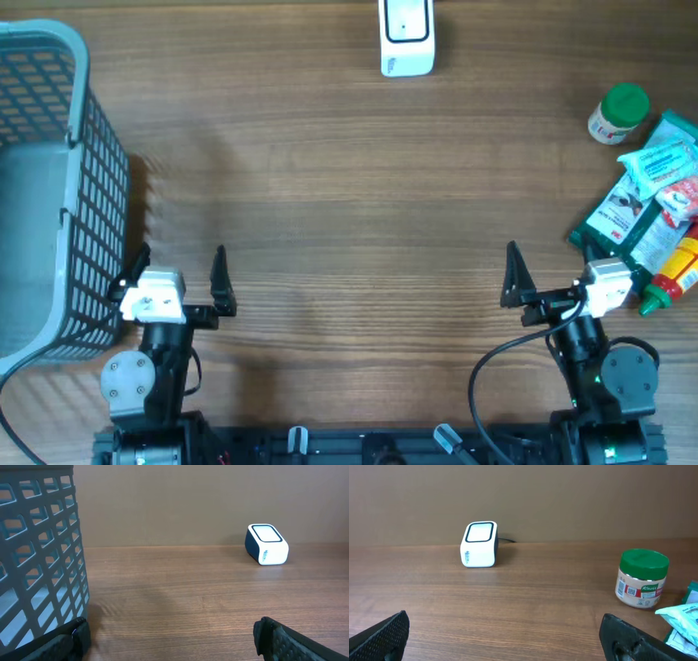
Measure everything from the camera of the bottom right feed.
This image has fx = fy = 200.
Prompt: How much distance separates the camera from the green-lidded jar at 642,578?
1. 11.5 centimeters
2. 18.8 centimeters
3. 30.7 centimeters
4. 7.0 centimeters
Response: 3

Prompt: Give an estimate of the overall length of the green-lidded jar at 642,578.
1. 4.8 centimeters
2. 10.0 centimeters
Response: 2

